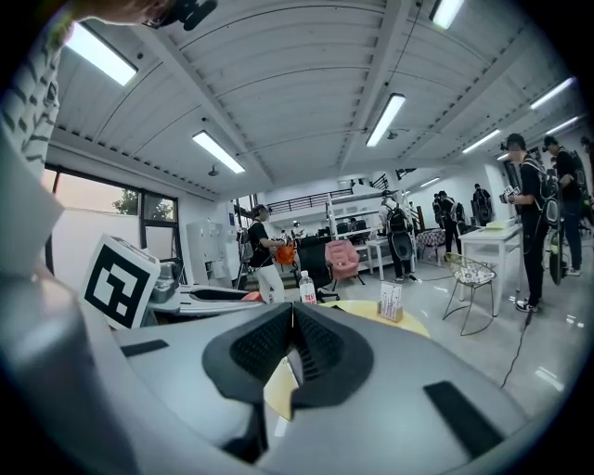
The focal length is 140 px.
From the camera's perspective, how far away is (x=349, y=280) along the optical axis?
2.70 meters

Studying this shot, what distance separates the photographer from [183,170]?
2.30m

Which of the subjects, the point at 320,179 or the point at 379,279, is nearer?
the point at 379,279

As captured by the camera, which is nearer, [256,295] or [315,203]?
[256,295]

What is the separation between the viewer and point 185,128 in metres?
1.37

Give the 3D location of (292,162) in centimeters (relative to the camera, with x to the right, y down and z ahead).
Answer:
(-7.8, -171.6, 307.7)

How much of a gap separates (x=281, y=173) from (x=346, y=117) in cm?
213.9

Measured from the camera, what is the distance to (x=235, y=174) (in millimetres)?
3091

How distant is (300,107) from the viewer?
60.73 inches

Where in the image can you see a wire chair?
(470,277)

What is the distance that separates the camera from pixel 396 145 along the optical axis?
2.55m

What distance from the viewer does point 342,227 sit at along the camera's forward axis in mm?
3015

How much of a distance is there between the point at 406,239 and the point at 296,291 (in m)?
2.28

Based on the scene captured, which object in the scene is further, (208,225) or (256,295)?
(208,225)

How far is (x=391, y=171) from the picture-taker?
10.777 feet

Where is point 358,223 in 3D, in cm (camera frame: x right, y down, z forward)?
(143.0, -29.0, 304.6)

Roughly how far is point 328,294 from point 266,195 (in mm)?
3732

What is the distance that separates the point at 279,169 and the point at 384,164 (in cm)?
289.5
